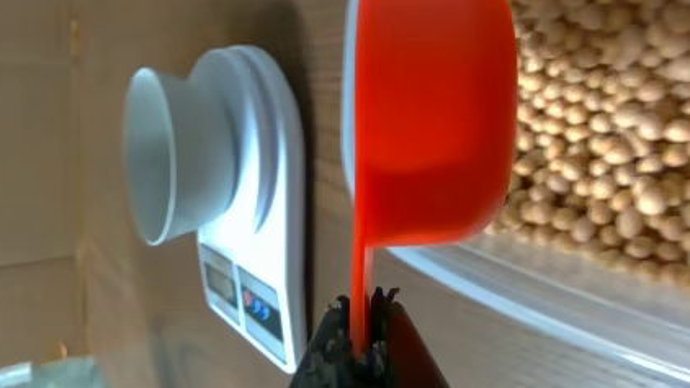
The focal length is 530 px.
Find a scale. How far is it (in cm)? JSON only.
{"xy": [250, 238], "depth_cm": 36.8}
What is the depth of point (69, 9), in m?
1.010
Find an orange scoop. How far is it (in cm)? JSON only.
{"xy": [437, 53], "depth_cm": 9.1}
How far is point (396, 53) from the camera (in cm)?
9.0
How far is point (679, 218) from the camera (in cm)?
12.8
